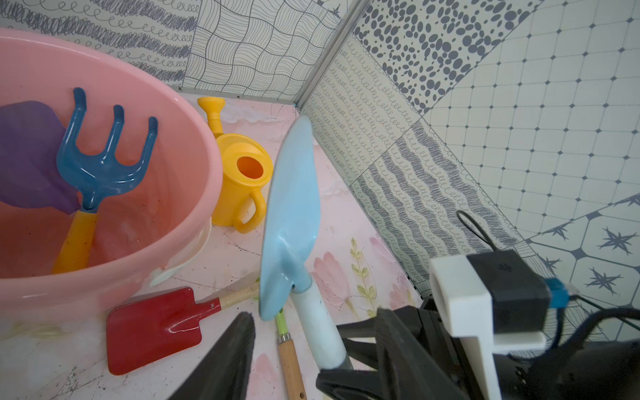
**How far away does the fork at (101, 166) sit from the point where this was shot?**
About 231 mm from the camera.

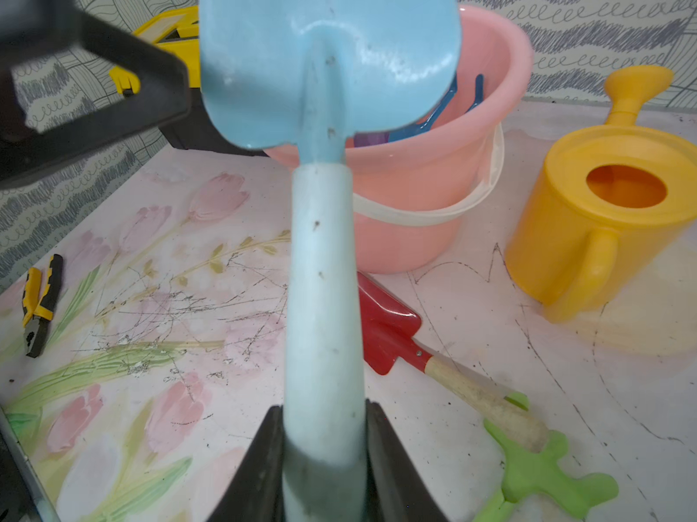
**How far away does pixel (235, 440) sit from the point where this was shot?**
About 272 mm from the camera.

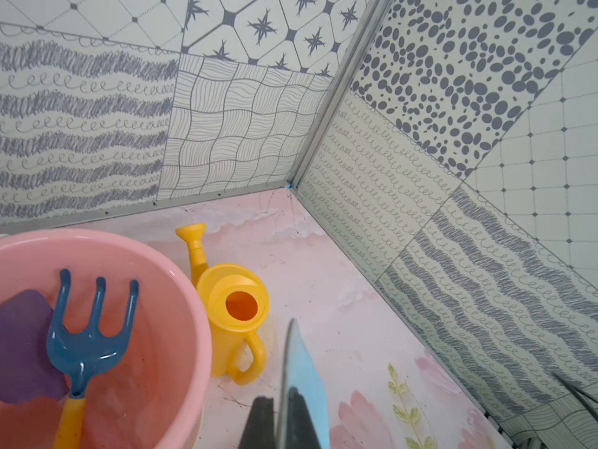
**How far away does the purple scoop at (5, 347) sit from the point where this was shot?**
About 254 mm from the camera.

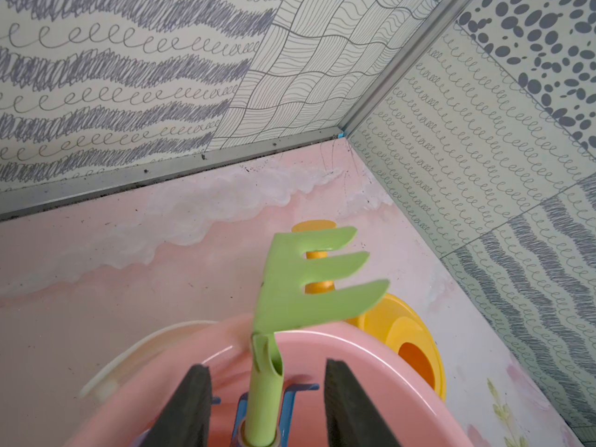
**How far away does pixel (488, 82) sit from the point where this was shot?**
About 567 mm from the camera.

